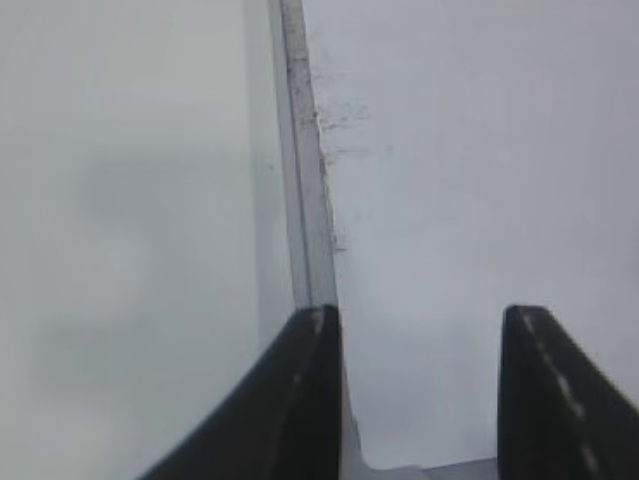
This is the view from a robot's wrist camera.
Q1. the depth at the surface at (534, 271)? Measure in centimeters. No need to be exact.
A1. 36

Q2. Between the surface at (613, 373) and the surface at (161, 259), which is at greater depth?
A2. surface at (161, 259)

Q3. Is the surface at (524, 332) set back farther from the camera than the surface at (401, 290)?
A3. No

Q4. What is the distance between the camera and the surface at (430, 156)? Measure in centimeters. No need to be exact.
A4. 39

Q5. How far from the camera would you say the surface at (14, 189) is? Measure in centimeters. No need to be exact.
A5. 42

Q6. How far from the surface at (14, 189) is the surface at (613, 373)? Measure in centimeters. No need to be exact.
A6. 28

